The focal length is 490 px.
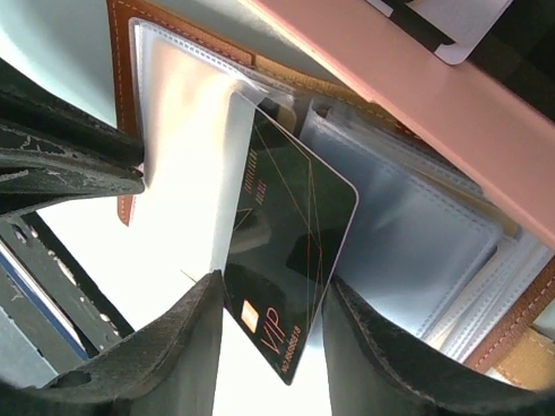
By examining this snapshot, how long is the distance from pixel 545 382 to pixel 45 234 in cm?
25.2

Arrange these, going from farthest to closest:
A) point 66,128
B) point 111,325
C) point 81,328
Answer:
1. point 81,328
2. point 111,325
3. point 66,128

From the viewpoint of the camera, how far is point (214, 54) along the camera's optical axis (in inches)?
5.64

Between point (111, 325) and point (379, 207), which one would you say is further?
point (111, 325)

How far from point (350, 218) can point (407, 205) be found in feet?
0.048

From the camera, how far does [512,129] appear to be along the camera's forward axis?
0.324ft

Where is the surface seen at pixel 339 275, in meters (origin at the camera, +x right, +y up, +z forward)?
(0.018, -0.020, 0.144)

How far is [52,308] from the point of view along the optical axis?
1.036 ft

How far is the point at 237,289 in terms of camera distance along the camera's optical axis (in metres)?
0.167

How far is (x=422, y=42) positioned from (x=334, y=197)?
0.135ft

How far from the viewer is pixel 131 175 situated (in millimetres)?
174

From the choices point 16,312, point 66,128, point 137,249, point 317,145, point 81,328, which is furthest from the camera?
point 16,312

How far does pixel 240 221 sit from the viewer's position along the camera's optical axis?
6.14 inches

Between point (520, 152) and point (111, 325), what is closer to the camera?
point (520, 152)

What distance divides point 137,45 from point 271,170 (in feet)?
0.209

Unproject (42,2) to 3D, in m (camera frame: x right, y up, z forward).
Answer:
(-0.088, 0.077, 0.185)

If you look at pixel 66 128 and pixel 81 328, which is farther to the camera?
pixel 81 328

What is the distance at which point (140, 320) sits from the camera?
0.264 metres

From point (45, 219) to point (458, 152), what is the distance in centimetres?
24.2

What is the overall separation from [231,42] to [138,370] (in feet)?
0.328

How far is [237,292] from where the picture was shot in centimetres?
16.8

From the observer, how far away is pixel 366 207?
0.129 metres

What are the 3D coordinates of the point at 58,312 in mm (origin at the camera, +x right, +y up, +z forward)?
(-144, -69, 316)
